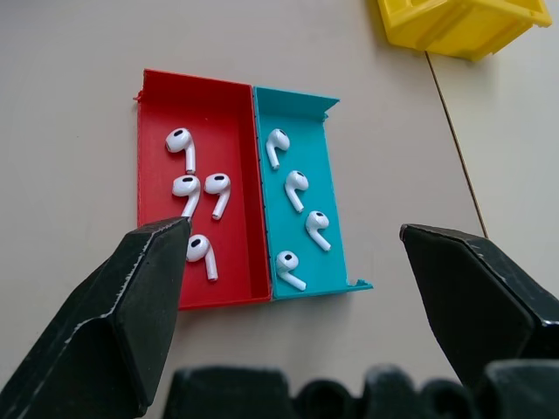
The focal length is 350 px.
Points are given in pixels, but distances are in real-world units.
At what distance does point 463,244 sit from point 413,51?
0.358 m

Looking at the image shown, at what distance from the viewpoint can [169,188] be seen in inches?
8.76

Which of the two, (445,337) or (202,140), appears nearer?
(445,337)

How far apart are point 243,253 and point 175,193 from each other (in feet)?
0.190

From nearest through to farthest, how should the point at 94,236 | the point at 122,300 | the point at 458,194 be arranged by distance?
the point at 122,300
the point at 94,236
the point at 458,194

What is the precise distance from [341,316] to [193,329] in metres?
0.100

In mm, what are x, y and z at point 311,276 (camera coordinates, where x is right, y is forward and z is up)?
(25, 240, -47)

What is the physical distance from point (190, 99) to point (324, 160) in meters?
0.110

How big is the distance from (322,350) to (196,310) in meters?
0.086

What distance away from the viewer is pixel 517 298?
6.1cm

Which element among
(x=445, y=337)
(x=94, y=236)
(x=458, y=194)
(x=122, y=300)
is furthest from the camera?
(x=458, y=194)

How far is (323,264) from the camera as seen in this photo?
0.247m

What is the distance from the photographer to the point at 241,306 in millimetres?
218

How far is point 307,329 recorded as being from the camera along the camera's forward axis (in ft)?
0.745

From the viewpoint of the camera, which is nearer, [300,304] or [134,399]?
[134,399]

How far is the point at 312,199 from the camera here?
0.854ft

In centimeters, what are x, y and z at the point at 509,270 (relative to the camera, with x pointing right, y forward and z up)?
(4.6, 6.7, -1.2)

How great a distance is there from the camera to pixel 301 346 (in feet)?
0.728

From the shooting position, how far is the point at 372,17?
0.359 metres

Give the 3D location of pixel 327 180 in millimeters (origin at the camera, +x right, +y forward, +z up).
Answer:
(41, 271, 22)

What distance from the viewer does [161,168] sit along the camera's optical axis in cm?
22.5

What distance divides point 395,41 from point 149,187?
11.05 inches

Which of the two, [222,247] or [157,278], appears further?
[222,247]
